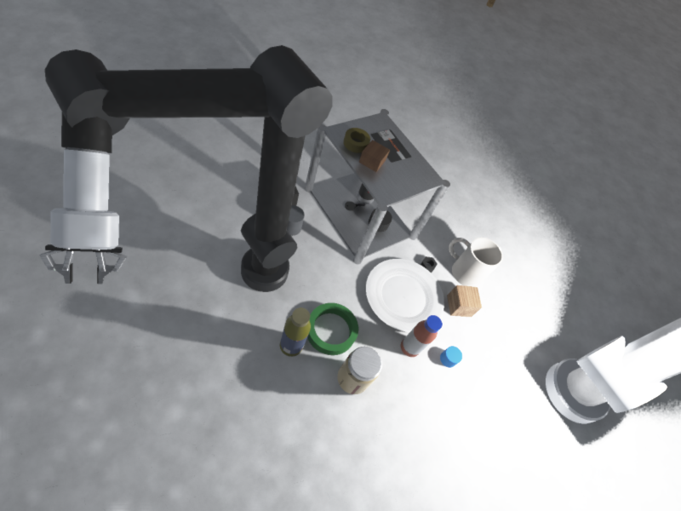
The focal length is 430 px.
Question: Tell me the distance between the cylinder at pixel column 295, row 221 and the jar at pixel column 359, row 370.
A: 23.9 cm
B: 35.8 cm
C: 15.9 cm
D: 53.6 cm
Answer: B

Question: Can you estimate how far the block at pixel column 374, row 156 is from the surface at column 621, row 187?
A: 94.8 cm
B: 52.7 cm
Answer: A

Question: Along the viewing direction, how far away is the cylinder at pixel column 295, row 221?
A: 10.5 cm
B: 44.6 cm
C: 92.1 cm
D: 21.6 cm
Answer: C

Question: What's the camera's distance to the block at pixel column 374, row 156?
A: 82.6 cm
B: 54.3 cm
Answer: A

Question: Guess how far the jar at pixel column 359, row 370 is from the lens.
A: 72.4 cm
B: 118.2 cm
Answer: A

Question: Give the depth of the surface at column 32, row 389 relative to the camera.
A: 125.5 cm
B: 69.0 cm
C: 228.5 cm
Answer: B

Question: distance camera the surface at column 433, row 283
A: 9.5 cm
B: 95.8 cm
C: 20.5 cm
D: 44.3 cm
Answer: B

